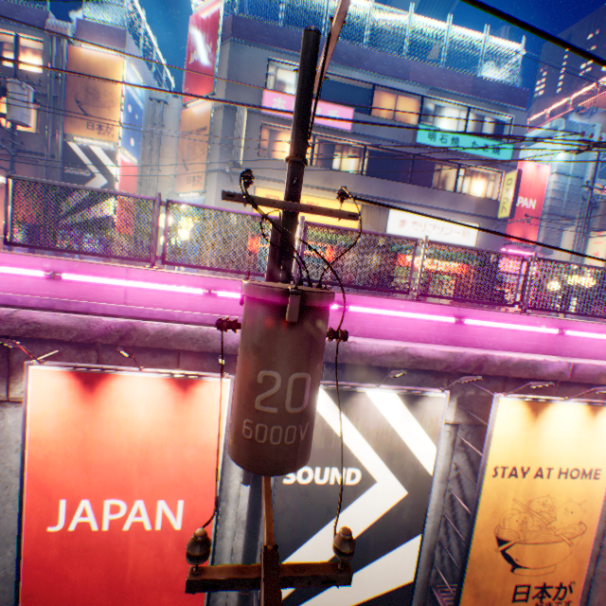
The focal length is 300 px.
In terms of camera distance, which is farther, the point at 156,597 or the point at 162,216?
the point at 162,216

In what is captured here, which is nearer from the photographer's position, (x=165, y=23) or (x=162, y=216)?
(x=162, y=216)

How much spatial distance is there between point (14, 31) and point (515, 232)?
29.8 m

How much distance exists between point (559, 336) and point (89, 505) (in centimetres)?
893

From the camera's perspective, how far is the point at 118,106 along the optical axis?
1608 centimetres

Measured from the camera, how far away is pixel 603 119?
23.5m

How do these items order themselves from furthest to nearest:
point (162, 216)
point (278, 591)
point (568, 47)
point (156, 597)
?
point (162, 216) > point (156, 597) > point (568, 47) > point (278, 591)

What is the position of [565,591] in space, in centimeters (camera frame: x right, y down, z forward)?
(507, 557, 585)

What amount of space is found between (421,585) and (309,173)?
15.6 m

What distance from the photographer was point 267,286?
7.98 feet

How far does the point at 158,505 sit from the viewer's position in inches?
176

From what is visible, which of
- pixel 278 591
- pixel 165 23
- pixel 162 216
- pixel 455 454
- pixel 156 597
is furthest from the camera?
pixel 165 23

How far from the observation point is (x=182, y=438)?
14.5 ft

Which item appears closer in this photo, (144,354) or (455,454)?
(144,354)

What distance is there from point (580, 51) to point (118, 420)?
653 cm

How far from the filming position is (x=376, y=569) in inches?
203

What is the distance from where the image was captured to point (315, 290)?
2.69 metres

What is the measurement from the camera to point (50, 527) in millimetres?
4277

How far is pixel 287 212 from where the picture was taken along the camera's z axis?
3.51 metres

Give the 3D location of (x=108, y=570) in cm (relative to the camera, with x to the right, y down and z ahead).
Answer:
(-287, 395, 447)

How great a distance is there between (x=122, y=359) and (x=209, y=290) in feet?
5.63

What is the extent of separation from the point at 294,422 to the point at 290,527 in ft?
11.2

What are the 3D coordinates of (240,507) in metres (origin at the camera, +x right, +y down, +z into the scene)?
(-1.10, 3.65, 5.39)
